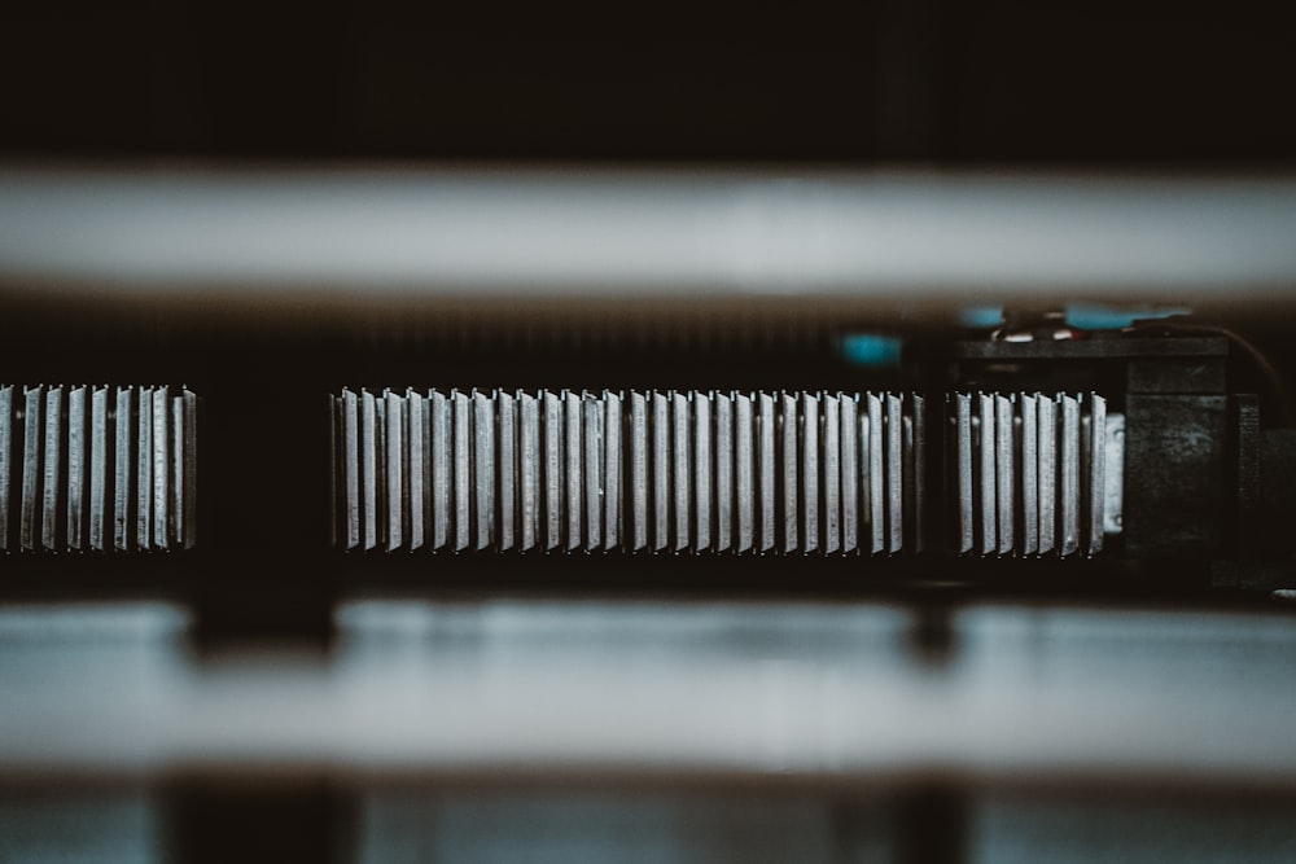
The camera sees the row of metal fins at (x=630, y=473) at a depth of 11.5 cm.
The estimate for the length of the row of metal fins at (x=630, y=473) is 6.2 cm.
